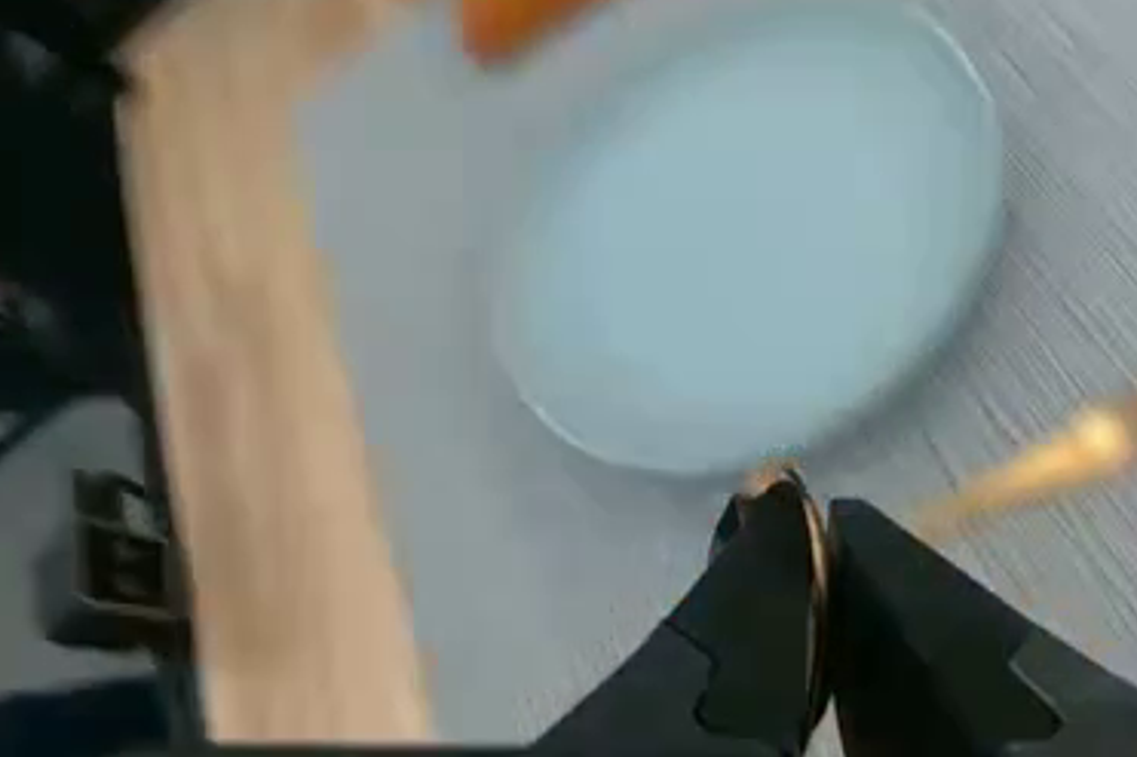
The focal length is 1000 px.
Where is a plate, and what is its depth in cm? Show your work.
Position in the image: (752, 249)
Edge pixels: (516, 382), (991, 101)
Size in the image = √((991 - 516)² + (382 - 101)²) = 552 px
Physical size ≈ 19.4 cm
Distance from the camera = focal length × physical size / size in the image = 1000 × 19.4 / 552 = 35.1 cm
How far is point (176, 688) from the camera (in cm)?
42.2
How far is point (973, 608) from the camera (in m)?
0.077
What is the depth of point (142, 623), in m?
0.407
